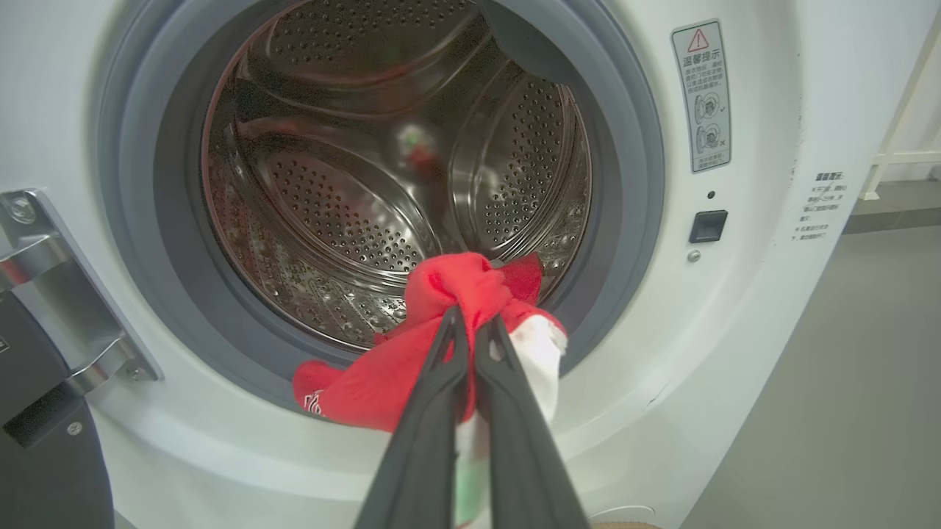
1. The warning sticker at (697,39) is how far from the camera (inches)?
7.2 inches
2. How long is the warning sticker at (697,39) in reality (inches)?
3.2 inches
